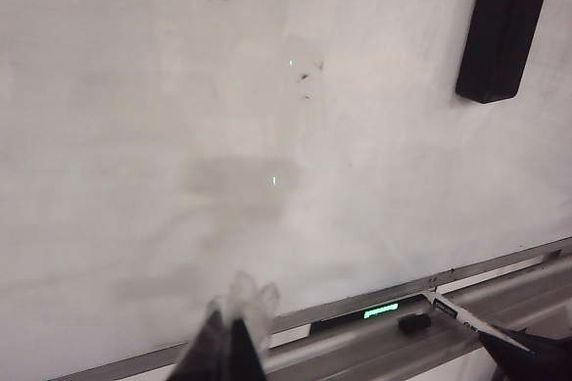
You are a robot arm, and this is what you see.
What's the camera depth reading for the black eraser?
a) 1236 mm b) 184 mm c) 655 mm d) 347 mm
d
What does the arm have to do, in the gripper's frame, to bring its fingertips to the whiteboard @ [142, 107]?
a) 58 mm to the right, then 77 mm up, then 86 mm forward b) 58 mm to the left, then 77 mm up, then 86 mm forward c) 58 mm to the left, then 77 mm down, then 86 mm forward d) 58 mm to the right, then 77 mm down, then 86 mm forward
b
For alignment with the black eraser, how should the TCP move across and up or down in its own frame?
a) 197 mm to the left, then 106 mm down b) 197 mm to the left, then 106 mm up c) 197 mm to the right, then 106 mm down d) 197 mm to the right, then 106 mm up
d
